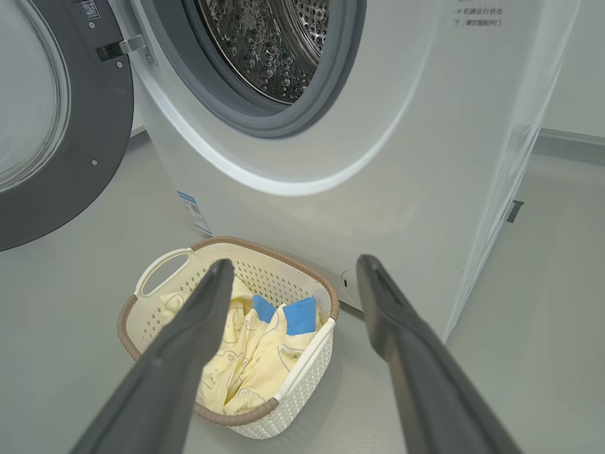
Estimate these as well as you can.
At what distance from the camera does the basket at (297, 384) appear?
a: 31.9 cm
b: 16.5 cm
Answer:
a
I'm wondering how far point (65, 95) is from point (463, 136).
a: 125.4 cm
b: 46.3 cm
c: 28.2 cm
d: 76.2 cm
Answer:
b
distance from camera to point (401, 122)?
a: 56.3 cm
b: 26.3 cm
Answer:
b
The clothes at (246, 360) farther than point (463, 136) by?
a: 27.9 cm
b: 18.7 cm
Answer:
b
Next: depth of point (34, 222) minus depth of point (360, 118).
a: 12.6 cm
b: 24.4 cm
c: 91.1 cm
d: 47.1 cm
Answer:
a
